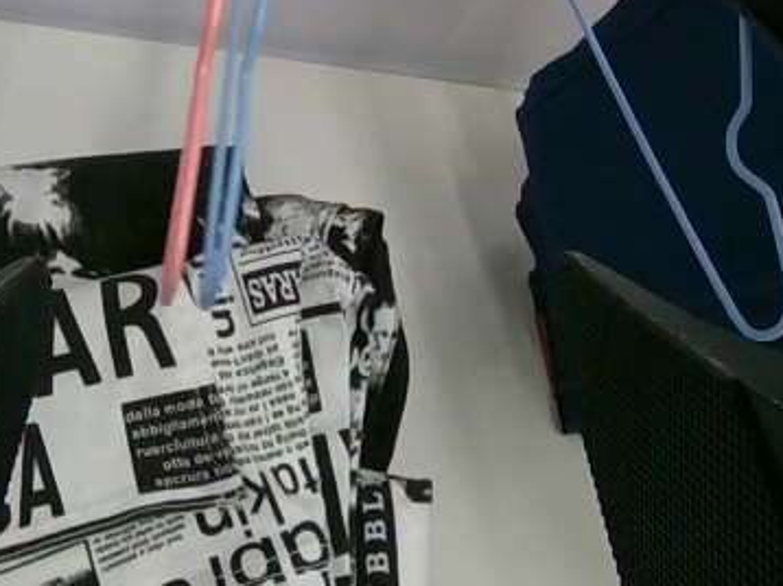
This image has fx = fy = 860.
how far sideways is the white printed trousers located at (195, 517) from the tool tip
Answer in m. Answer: My estimate is 0.045 m to the left.
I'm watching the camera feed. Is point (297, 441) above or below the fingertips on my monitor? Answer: Point (297, 441) appears below the fingertips in the image.
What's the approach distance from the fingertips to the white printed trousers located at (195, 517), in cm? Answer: Approx. 3.3 cm.
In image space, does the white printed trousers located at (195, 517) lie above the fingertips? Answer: No.
